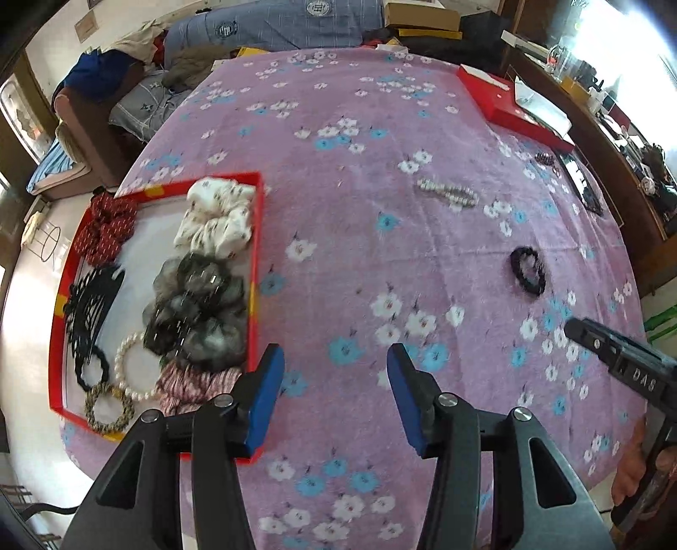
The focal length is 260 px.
Question: Which is nearest the camera out of the surface at column 231, row 444 and the surface at column 228, row 342?
Answer: Looks like the surface at column 231, row 444.

Question: how much behind the surface at column 254, row 298 is the surface at column 274, row 299
Answer: About 3.0 cm.

Question: Between the surface at column 241, row 225 and the surface at column 459, row 75, which is at greater depth?
Answer: I think the surface at column 459, row 75.

Question: I'd like the distance from the camera to the surface at column 514, row 194.
Answer: Approximately 28.0 cm.

Question: In three-dimensional space, how far apart are the surface at column 241, row 225 and the surface at column 514, row 194?
Answer: Close to 34.0 cm.

Question: Measure the surface at column 254, row 298 to the surface at column 228, row 342, straight line.
Answer: ~3.9 cm

